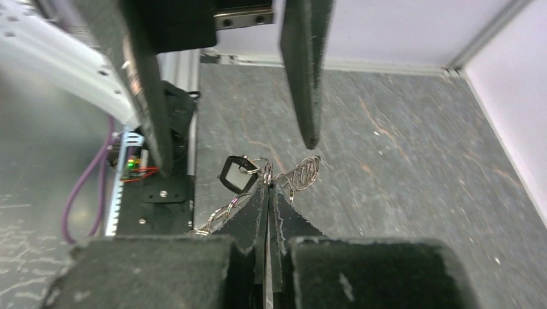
More than 0.26m between the camera and the spot at pixel [262, 105]? Answer yes or no. Yes
More than 0.02m between the camera and the spot at pixel [199, 246]? Answer yes or no. Yes
More than 0.08m between the camera and the spot at pixel [131, 36]? Answer yes or no. Yes
More than 1m between the camera and the spot at pixel [472, 47]? Answer yes or no. No
